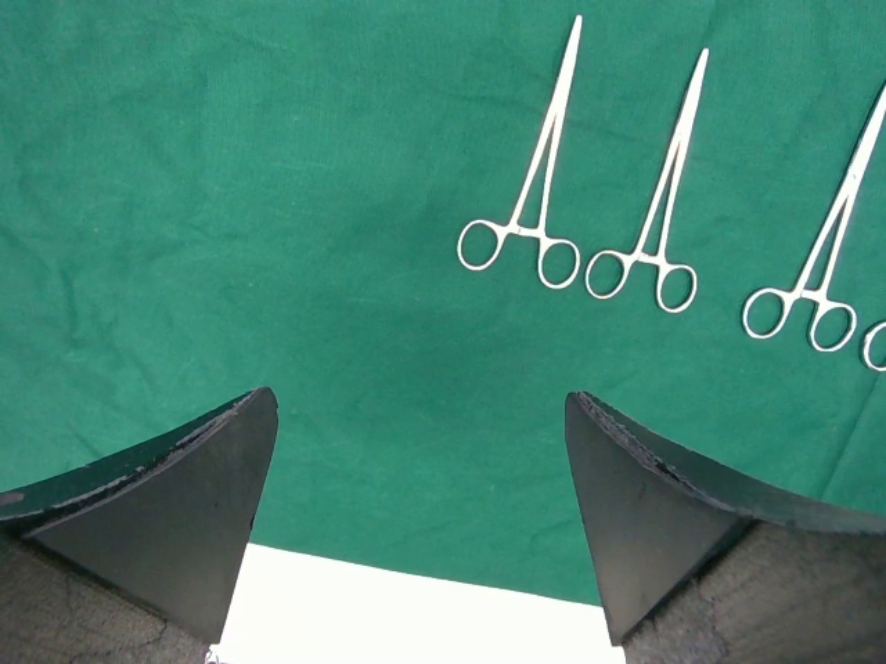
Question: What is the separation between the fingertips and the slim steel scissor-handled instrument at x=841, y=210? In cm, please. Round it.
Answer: 30 centimetres

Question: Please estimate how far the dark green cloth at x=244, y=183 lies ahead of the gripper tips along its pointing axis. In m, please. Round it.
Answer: 0.17 metres

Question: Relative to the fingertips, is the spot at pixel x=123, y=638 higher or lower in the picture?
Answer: Lower

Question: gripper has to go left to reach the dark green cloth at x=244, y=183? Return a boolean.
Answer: True

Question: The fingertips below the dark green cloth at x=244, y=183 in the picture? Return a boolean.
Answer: True

